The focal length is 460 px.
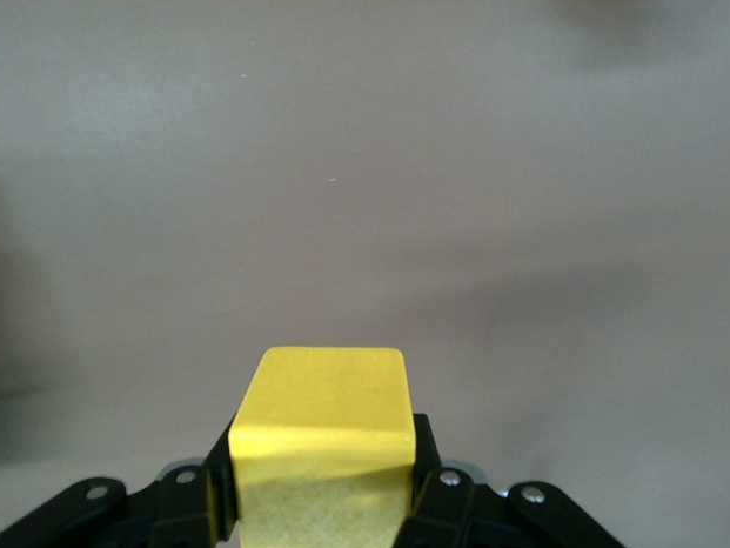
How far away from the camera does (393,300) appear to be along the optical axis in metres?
0.564

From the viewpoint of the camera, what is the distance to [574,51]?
0.511 m

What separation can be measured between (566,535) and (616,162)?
0.558 m

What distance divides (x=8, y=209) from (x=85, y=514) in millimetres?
529

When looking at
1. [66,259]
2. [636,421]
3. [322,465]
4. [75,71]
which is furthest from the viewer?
[636,421]

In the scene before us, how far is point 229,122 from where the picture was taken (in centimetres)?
49.5

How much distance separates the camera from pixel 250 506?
0.123 m

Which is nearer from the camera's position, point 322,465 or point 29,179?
point 322,465

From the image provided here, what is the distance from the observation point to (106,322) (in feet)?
1.760

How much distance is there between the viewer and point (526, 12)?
0.496m

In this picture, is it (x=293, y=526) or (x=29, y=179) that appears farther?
(x=29, y=179)

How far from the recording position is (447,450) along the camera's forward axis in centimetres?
62.6

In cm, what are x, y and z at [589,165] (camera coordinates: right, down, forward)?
(27.0, -13.1, 54.5)

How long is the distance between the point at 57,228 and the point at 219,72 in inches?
9.93

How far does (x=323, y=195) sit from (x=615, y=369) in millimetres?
458

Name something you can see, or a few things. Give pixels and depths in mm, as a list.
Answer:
- block [327, 419]: 123 mm

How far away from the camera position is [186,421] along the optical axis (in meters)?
0.578

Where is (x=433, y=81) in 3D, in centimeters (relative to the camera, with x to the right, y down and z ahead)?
(7.6, -21.4, 50.5)
